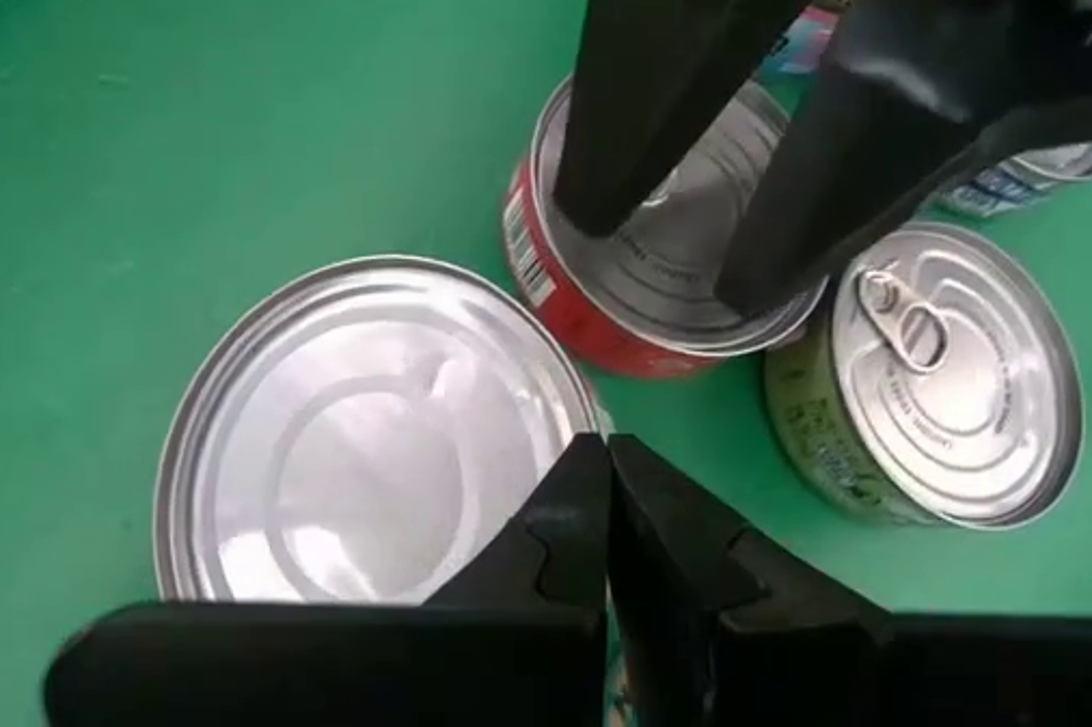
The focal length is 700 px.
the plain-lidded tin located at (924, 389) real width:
8.4 centimeters
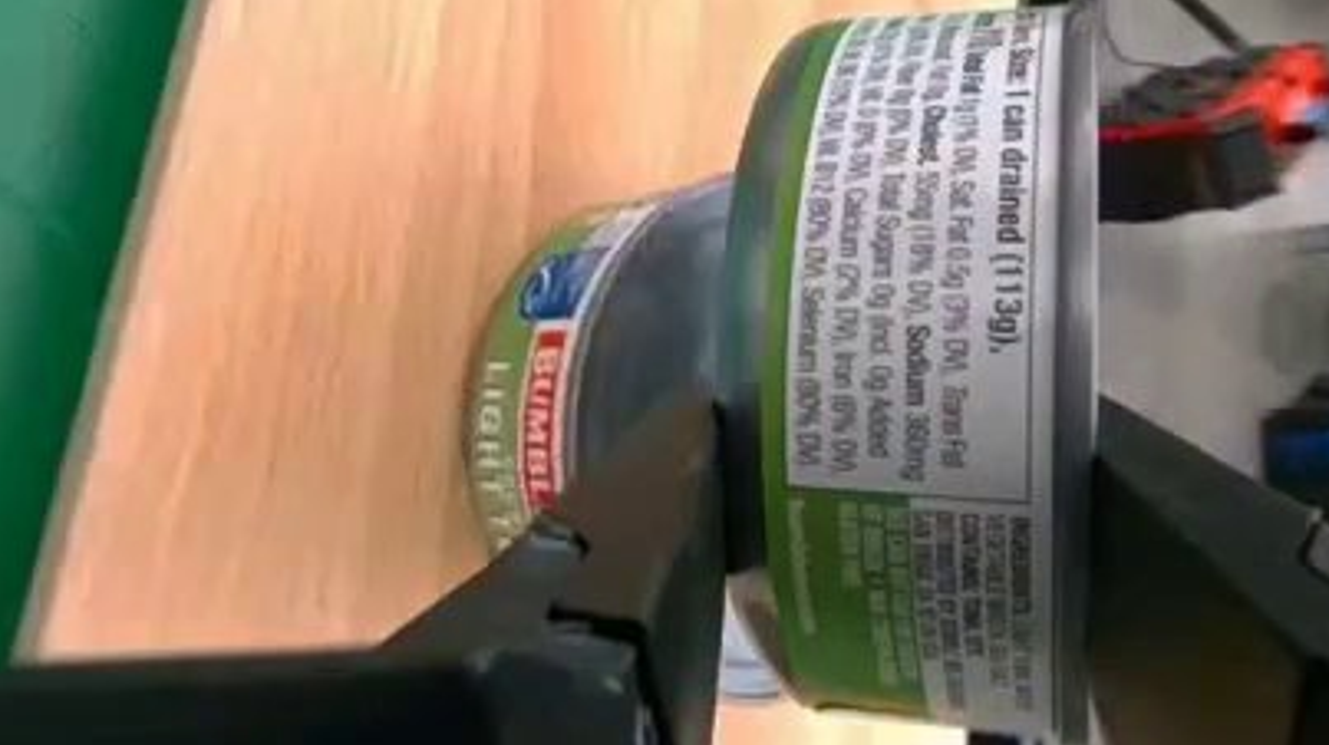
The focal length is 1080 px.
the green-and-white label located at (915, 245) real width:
2.5 centimeters
